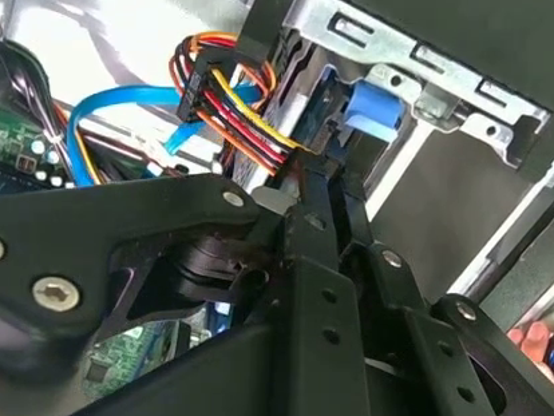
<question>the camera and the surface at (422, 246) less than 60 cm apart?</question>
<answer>Yes.</answer>
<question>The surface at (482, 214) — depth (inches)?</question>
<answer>8.2</answer>
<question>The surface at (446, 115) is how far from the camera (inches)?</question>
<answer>6.6</answer>
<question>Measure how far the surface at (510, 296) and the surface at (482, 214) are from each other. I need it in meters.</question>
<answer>0.040</answer>
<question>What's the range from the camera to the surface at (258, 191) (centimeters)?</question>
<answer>12.7</answer>
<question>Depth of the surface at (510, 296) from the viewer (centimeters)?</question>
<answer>18.0</answer>
